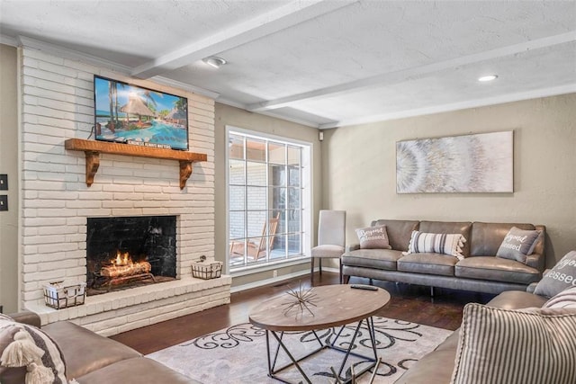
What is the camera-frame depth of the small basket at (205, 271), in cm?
421.9
